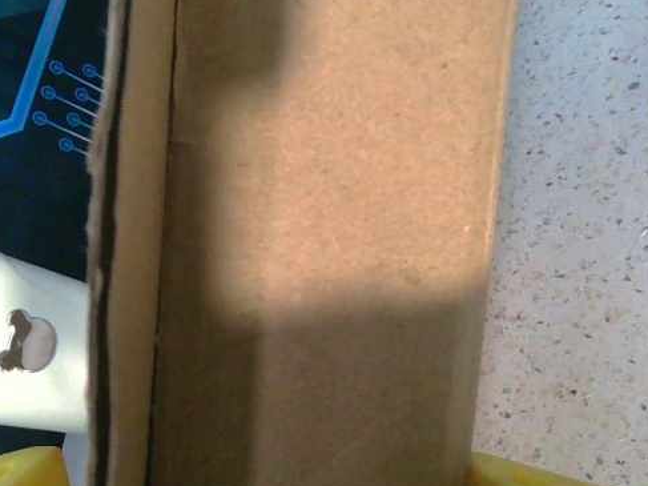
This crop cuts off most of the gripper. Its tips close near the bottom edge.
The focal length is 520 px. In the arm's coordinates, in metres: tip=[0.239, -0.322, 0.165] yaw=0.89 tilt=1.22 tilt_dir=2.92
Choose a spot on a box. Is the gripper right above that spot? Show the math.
Box: pixel (302, 344)
Where the gripper would land: (254, 480)
Offset right in the picture ≈ 0.025 m
Offset up in the picture ≈ 0.015 m
Picture right, in the arm's axes = (cos(yaw), sin(yaw)) = (cos(0.89), sin(0.89)) = (0.629, 0.777)
Picture up, in the arm's axes = (-sin(yaw), cos(yaw)) = (-0.777, 0.629)
Move = offset right × picture right + offset up × picture up = 0.025 × (0.629, 0.777) + 0.015 × (-0.777, 0.629) = (0.004, 0.029) m
New position = tip + move = (0.239, -0.322) + (0.004, 0.029) = (0.243, -0.293) m
Distance to move = √(0.004² + 0.029²) = 0.029 m
Lined up (within 0.02 m)? 0.029 ≥ 0.02, so no
